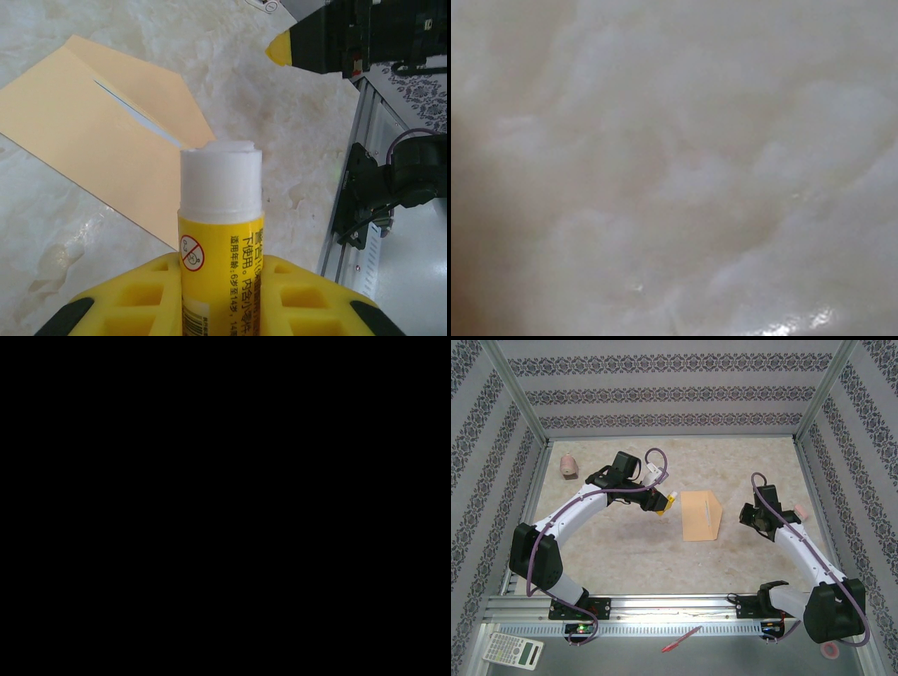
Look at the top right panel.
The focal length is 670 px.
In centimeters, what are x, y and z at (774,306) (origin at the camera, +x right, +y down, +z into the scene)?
(2.8, 3.9, 18.6)

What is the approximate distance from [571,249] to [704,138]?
0.173 feet

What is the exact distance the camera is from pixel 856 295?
0.181 meters

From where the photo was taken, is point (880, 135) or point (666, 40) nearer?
point (880, 135)

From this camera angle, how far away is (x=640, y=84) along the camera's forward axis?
0.209 metres

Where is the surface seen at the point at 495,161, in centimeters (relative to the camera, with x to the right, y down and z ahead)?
(-5.7, -0.2, 21.7)

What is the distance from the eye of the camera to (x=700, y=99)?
0.203 meters

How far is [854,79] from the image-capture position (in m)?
0.192

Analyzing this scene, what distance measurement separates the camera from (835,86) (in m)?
0.193

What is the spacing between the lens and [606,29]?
0.215 m

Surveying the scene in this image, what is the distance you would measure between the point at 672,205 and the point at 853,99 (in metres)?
0.060

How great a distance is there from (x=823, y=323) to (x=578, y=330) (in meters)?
0.073

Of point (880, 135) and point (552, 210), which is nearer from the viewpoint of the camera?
point (880, 135)

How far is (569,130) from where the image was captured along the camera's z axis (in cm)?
21.3

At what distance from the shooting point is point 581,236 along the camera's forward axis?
0.674 ft

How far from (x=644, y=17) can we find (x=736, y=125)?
45mm

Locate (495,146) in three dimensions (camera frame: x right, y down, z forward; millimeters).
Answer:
(-57, -7, 218)

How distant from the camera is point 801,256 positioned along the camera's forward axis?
0.187 metres

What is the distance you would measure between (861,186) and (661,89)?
2.60 inches

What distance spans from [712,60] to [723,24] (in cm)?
1.1

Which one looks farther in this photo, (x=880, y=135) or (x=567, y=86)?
(x=567, y=86)
